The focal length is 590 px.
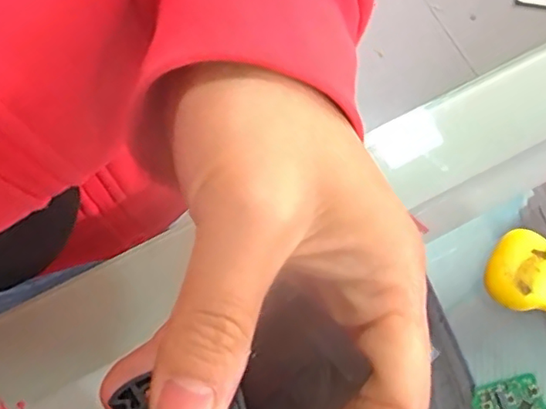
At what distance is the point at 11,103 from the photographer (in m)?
0.16

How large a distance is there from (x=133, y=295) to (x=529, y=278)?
0.19 m

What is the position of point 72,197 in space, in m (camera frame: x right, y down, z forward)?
(-0.095, -0.004, 0.289)

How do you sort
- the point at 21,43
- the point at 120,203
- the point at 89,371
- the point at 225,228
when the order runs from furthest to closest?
the point at 120,203
the point at 89,371
the point at 21,43
the point at 225,228

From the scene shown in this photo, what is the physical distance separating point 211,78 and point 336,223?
0.146ft

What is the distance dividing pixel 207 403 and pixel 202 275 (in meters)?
0.03

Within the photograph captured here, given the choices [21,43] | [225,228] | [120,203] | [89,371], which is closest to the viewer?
[225,228]

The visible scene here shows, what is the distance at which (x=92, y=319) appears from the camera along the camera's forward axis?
296 millimetres

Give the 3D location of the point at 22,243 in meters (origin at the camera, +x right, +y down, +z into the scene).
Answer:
(-0.117, 0.018, 0.286)

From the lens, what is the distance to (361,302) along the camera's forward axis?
14.1cm

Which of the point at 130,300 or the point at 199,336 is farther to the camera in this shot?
the point at 130,300

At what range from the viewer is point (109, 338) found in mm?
294

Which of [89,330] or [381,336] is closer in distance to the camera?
[381,336]

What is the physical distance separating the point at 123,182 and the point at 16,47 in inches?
6.58

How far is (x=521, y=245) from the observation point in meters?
0.27

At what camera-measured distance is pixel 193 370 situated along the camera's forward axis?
127 millimetres

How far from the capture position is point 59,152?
185 mm

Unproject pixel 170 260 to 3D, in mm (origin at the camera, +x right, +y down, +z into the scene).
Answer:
(-52, 29, 305)

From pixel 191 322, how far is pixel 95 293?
0.614ft

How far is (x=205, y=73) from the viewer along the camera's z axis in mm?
138

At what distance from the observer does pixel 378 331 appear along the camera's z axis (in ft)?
0.46

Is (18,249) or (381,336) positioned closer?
(381,336)
